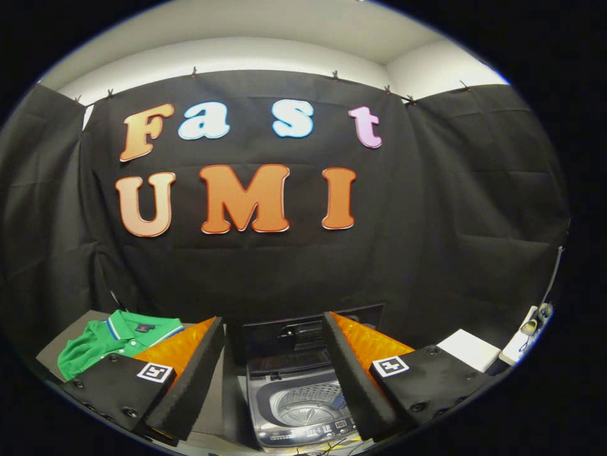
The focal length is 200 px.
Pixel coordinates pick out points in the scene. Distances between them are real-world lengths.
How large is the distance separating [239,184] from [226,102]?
0.51 m

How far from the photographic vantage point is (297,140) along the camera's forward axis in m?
0.88

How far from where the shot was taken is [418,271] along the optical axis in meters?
1.13

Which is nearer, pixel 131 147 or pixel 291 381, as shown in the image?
pixel 291 381

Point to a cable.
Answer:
(528, 329)

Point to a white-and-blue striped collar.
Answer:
[124, 325]

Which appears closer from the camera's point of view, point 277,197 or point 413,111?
point 277,197

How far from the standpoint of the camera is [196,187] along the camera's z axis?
751 millimetres

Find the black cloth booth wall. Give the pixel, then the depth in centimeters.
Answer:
(272, 266), 90.3 centimeters

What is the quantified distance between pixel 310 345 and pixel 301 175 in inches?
30.21

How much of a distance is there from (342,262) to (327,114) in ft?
2.92

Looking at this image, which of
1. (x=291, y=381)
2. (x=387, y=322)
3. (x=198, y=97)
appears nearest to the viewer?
(x=291, y=381)

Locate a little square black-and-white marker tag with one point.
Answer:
(155,372)

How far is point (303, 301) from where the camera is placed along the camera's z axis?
961 millimetres

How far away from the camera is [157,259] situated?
2.442 feet

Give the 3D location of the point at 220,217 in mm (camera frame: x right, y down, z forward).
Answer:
(-346, -52, 804)

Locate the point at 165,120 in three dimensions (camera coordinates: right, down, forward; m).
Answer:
(-0.617, -0.596, 0.656)

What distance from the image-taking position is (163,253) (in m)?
0.75

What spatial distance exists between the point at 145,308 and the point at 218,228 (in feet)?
2.49

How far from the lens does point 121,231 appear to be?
65.9 centimetres

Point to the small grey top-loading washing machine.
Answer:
[298, 405]

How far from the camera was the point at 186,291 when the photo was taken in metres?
0.81
